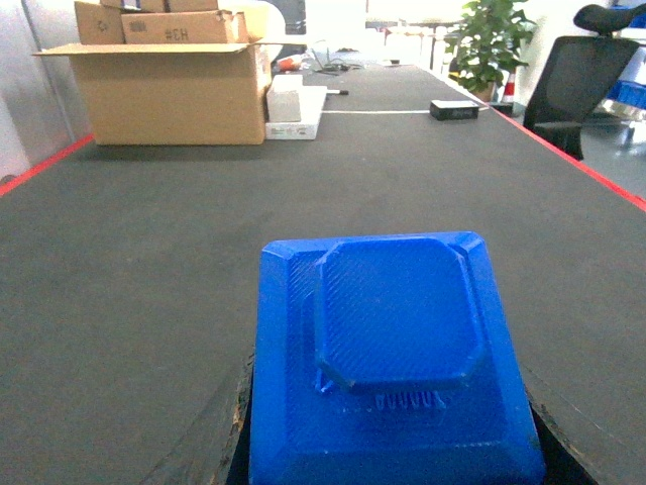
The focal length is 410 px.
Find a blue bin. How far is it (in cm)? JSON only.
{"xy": [389, 383], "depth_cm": 6.1}
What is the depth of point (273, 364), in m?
0.07
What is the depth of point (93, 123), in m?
1.08
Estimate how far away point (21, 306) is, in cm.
54.4
